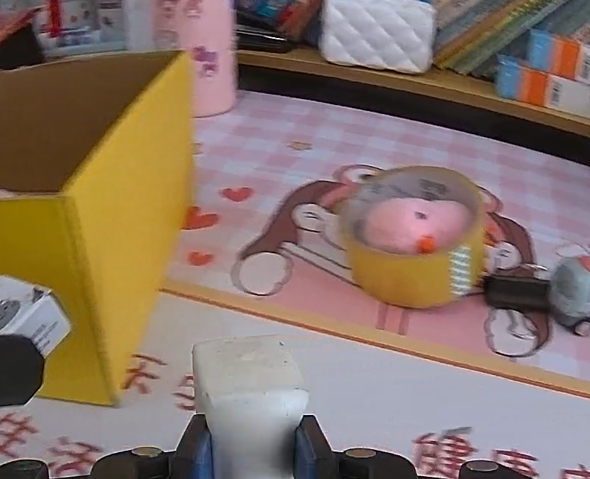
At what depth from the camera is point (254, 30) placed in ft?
2.20

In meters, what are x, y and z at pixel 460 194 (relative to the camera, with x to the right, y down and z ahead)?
(0.103, -0.029, 0.335)

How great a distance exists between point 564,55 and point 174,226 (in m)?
0.46

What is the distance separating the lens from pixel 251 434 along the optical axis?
0.390 feet

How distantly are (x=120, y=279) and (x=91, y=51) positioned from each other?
0.68 metres

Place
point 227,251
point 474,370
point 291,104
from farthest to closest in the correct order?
point 291,104 → point 227,251 → point 474,370

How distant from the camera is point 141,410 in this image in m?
0.26

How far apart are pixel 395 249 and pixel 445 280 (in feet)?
0.12

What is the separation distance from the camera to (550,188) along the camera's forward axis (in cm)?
49.3

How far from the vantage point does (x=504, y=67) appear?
1.870ft

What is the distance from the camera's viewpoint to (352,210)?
0.33 meters

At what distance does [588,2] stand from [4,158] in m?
0.63

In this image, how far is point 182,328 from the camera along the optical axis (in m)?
0.31

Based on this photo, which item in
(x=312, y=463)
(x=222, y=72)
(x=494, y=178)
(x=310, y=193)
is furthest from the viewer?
(x=222, y=72)

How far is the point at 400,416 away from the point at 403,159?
0.990 feet

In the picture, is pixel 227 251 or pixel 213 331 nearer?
pixel 213 331

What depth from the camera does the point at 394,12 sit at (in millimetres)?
580

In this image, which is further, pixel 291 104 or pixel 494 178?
pixel 291 104

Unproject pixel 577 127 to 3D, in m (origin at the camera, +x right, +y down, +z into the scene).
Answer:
(0.314, -0.129, 0.554)

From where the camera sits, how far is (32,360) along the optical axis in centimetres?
13.4

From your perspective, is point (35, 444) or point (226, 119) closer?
point (35, 444)

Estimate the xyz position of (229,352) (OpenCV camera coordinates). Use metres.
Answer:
(-0.016, 0.028, 0.136)

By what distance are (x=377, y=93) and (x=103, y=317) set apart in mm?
492
